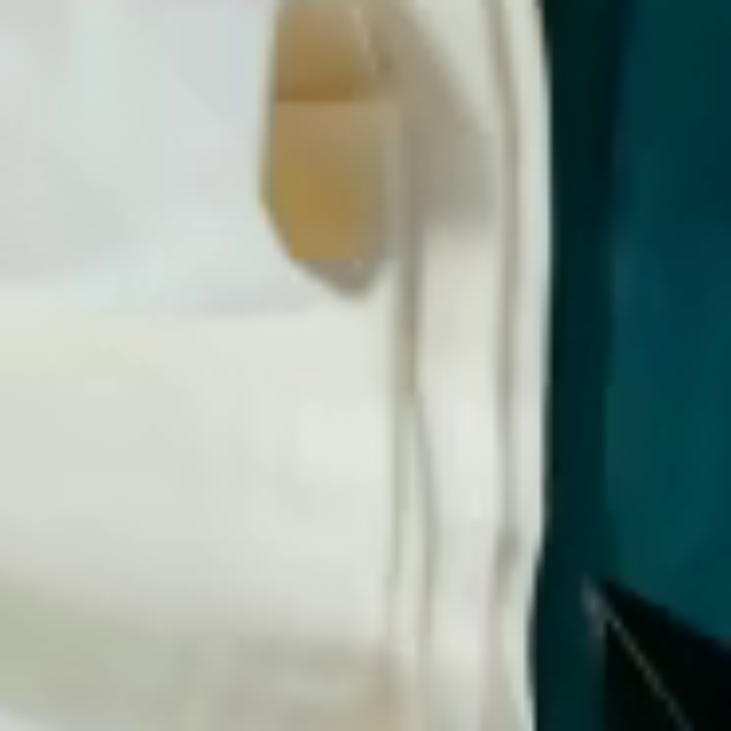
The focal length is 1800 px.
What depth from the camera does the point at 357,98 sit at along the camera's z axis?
0.719 feet

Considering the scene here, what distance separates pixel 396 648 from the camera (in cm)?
24.7

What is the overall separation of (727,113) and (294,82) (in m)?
0.051

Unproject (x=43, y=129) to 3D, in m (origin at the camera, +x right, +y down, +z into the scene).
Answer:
(-0.041, -0.030, 0.229)

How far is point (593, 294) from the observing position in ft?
0.747

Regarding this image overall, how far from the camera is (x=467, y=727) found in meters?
0.248

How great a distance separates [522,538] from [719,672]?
0.216 feet

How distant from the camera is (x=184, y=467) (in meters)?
0.246

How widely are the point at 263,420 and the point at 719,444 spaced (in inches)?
2.29

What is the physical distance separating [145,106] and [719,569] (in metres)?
0.094

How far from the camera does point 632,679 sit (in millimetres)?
182

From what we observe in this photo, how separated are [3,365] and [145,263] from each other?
30 mm

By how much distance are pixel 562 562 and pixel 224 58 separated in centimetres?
8.0

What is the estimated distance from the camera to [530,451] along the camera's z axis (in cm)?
23.2

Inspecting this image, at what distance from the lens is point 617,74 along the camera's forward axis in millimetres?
217

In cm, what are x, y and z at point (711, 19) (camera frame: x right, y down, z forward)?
(3.9, -4.0, 21.2)

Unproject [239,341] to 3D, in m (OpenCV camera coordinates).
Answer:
(-0.017, -0.003, 0.237)

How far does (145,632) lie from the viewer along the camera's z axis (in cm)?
25.7
